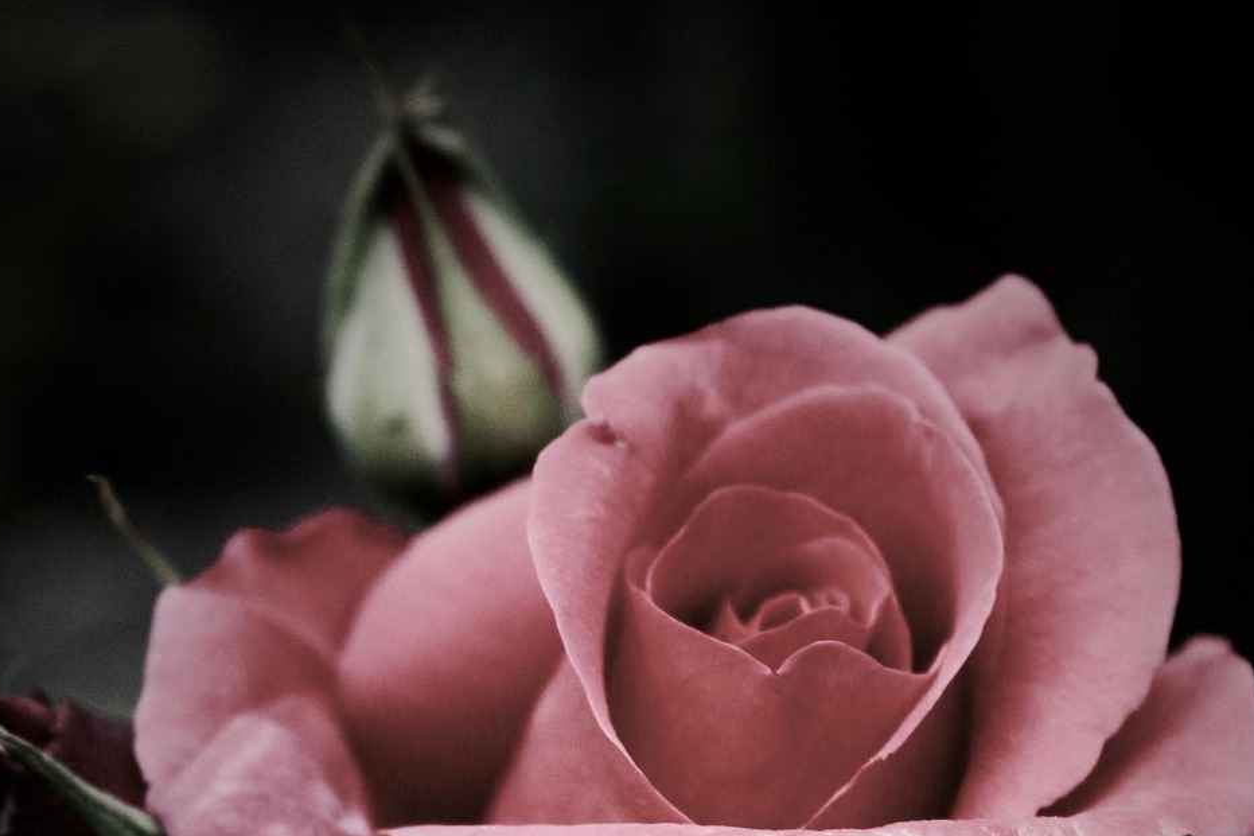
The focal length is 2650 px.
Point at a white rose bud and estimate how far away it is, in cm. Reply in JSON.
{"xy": [447, 323], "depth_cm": 20.2}
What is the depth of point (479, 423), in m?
0.204
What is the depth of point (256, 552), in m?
0.179
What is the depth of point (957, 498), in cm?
16.3
